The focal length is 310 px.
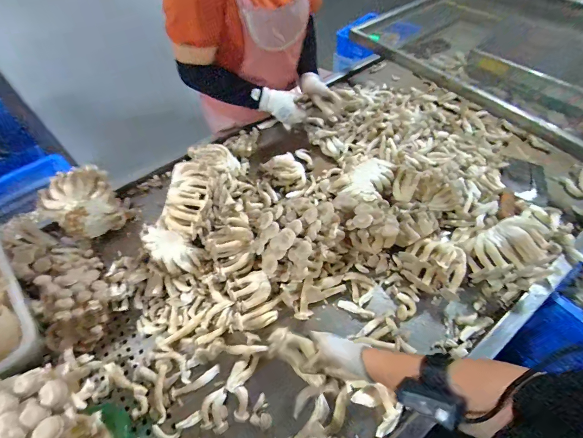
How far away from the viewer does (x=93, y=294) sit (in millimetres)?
627

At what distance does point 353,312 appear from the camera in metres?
0.643

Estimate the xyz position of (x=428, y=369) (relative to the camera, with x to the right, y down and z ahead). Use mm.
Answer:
(180, 198, 403)

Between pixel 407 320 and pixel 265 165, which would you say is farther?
pixel 265 165

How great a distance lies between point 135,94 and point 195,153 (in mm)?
821

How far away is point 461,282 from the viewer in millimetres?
667

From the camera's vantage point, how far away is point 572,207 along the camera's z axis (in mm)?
804

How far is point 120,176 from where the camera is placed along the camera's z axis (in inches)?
61.74

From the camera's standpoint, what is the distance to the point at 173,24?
2.434 feet

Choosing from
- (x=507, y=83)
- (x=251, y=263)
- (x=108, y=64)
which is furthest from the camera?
(x=108, y=64)

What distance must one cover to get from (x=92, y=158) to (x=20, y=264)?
0.965 meters

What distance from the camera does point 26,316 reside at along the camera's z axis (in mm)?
613

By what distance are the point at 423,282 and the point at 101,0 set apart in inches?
57.19

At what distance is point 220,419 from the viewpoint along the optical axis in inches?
21.27

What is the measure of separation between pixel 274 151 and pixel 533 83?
2.853 ft

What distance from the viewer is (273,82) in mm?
866

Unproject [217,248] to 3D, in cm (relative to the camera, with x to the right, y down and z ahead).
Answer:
(-15.2, 6.1, 63.5)

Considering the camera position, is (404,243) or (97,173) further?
(97,173)

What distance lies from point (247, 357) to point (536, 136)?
0.961 metres

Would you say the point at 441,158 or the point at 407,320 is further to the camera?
the point at 441,158

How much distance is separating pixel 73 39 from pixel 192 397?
1383 mm

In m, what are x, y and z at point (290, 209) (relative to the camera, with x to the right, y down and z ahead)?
(-0.003, -0.020, 0.653)

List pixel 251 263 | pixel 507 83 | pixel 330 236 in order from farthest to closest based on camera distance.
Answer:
pixel 507 83
pixel 251 263
pixel 330 236
